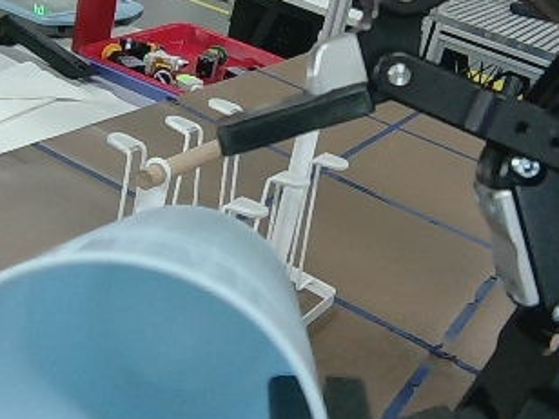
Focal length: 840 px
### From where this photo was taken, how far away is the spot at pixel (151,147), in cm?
96.6

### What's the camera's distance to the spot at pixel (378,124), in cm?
120.9

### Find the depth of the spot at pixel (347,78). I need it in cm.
19.4

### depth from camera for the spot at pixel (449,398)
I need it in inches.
27.3

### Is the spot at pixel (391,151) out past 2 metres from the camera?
No

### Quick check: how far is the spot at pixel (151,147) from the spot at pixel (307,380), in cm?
84.0

